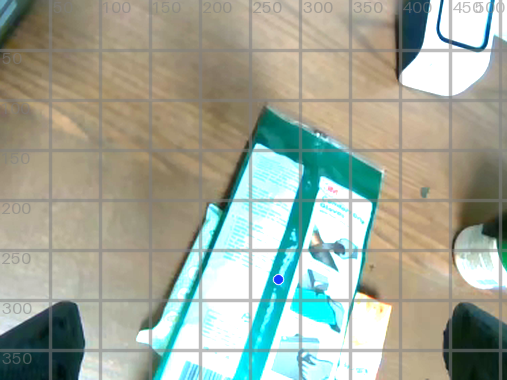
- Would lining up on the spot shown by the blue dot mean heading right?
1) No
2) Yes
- 2) Yes
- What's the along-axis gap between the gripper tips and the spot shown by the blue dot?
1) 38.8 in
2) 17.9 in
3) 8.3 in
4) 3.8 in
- 3) 8.3 in
